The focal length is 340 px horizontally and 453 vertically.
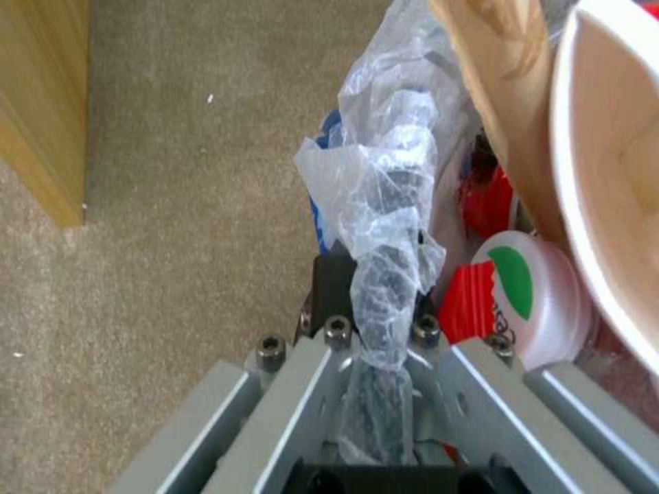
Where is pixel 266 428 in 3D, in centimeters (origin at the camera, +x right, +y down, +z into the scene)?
(-1.3, 2.8, 6.9)

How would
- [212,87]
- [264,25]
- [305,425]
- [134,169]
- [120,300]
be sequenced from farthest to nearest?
1. [264,25]
2. [212,87]
3. [134,169]
4. [120,300]
5. [305,425]

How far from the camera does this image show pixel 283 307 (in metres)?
0.418

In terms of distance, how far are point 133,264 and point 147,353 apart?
0.272ft

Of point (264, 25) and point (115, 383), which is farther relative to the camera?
point (264, 25)

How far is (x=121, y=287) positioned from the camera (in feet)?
1.251

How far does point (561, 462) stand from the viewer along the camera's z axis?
0.199 feet

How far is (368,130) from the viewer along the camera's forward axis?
14.3cm

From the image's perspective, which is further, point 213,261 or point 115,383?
point 213,261

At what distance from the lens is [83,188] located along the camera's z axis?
0.402 m

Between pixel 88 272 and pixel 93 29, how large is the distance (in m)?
0.283

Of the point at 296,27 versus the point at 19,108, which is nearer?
the point at 19,108

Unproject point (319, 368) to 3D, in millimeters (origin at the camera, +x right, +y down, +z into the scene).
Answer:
(-2, 23, 86)

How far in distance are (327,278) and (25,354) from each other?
38.9 cm

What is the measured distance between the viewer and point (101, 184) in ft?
1.352

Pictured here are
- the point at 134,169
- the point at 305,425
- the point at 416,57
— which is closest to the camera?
the point at 305,425

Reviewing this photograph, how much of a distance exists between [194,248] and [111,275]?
3.65 inches

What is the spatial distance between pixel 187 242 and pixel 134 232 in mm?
63

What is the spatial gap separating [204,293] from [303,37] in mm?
365

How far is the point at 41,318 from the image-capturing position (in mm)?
354

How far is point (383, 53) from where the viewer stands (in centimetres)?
14.7

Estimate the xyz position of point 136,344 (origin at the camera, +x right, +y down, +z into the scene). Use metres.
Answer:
(-0.213, 0.079, 0.367)

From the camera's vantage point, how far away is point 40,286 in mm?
363
